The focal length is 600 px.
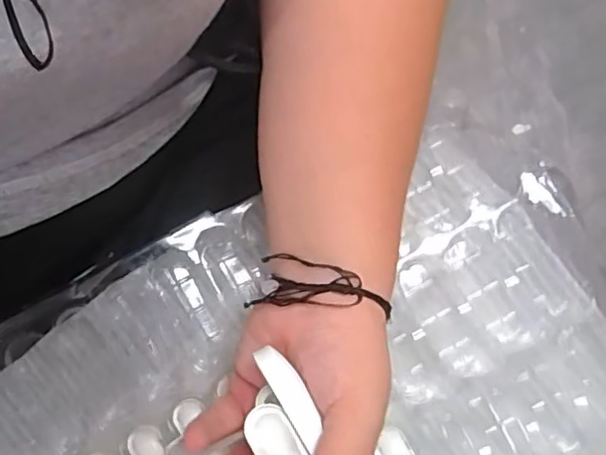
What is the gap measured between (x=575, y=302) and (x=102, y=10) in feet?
0.987

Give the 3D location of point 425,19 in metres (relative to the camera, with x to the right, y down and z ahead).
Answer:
(0.059, -0.104, 0.337)

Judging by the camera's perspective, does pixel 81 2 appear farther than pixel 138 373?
No

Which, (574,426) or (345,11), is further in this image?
(574,426)

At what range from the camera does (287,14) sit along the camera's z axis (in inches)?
12.99

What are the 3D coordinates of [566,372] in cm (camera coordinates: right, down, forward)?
(15.1, 8.7, 36.9)

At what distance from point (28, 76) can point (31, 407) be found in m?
0.199

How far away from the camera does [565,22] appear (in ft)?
4.301

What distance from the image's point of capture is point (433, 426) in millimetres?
357

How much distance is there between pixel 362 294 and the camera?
11.59 inches

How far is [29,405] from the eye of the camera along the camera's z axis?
1.057ft

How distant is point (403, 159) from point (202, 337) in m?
0.153

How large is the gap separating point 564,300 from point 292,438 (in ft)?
0.625

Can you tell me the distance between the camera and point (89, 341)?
33.5 cm

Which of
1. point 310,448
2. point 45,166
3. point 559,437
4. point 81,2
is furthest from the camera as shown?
point 559,437

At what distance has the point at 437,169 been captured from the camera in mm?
387

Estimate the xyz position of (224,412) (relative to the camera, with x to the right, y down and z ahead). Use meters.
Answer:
(-0.041, 0.095, 0.292)

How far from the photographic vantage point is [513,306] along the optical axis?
0.368 metres

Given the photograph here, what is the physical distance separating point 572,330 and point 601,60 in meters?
1.078

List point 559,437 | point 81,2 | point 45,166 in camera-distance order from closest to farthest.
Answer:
point 81,2
point 45,166
point 559,437

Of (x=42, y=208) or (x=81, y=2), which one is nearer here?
(x=81, y=2)

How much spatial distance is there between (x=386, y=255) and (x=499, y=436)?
0.137 m

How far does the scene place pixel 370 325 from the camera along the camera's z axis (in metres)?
0.292
